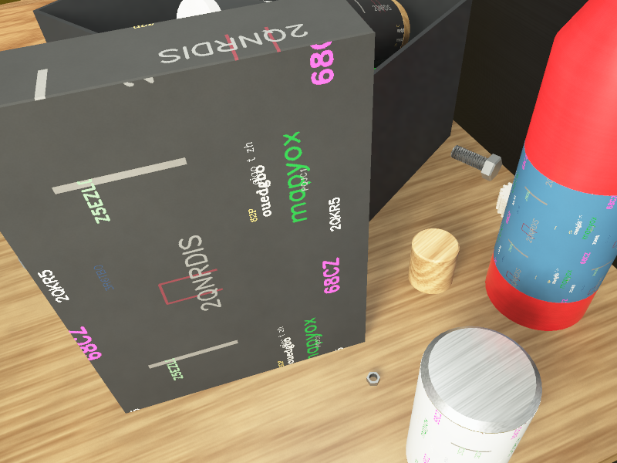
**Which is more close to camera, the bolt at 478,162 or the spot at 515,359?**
The spot at 515,359.

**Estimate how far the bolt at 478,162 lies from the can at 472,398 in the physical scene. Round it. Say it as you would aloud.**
Thirty-six centimetres.

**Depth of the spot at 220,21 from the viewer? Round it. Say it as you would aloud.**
Twenty-seven centimetres.

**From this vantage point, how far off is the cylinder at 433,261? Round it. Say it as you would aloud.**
Forty-five centimetres.

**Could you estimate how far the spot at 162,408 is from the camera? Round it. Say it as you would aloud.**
Forty-two centimetres.

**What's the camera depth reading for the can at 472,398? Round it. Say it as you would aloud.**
Twenty-eight centimetres.

